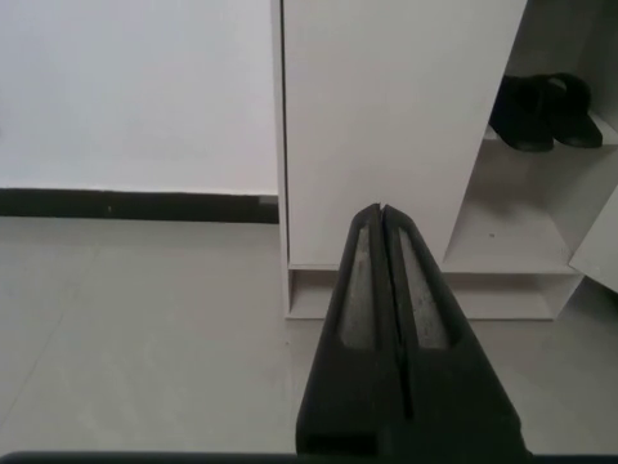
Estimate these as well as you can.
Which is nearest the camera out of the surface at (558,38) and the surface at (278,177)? Closer: the surface at (278,177)
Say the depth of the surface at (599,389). 64.0 cm.
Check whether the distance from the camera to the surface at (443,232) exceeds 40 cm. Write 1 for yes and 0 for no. 1
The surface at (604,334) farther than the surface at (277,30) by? By about 31.4 cm.
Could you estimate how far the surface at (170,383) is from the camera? 64.9 cm from the camera.
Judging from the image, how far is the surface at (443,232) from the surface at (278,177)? My estimate is 24.5 cm.
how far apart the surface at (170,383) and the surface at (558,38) I get 81.8 cm.
